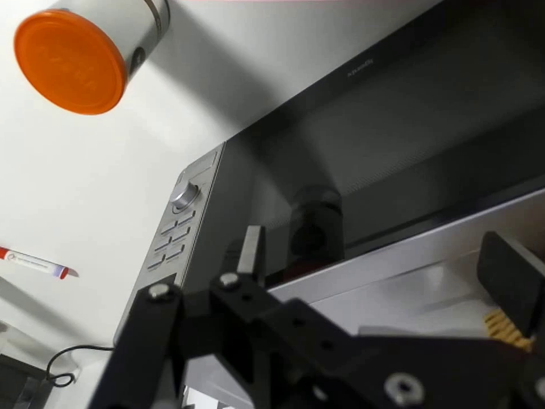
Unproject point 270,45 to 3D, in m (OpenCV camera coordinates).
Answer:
(-0.002, -0.158, 0.387)

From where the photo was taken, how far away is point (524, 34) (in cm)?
23.7

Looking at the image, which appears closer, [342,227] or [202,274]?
[342,227]

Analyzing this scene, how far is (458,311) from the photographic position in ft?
0.783

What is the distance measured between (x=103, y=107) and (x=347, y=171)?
0.633ft

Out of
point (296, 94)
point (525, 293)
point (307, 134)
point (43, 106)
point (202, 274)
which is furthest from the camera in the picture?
point (43, 106)

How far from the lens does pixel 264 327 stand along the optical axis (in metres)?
0.095

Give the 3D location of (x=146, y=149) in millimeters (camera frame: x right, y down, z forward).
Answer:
(-158, -69, 495)

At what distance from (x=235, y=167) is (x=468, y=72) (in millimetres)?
225

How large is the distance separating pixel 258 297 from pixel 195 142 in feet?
1.295

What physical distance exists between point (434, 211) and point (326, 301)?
89 millimetres

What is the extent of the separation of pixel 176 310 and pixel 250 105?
1.177ft

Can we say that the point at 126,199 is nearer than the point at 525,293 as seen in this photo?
No

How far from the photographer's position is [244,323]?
0.332 ft

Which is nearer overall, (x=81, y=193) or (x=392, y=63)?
(x=392, y=63)

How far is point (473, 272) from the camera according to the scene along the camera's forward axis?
8.31 inches

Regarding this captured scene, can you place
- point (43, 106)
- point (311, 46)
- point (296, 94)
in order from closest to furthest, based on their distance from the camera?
point (311, 46), point (296, 94), point (43, 106)

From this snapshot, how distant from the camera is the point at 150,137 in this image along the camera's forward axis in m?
0.481

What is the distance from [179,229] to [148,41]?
0.174 m

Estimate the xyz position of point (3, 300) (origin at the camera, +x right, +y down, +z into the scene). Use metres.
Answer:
(-0.547, 0.196, 0.807)

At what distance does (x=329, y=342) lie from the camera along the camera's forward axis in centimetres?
8.6

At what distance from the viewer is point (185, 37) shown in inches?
15.39

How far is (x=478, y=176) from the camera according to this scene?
195mm
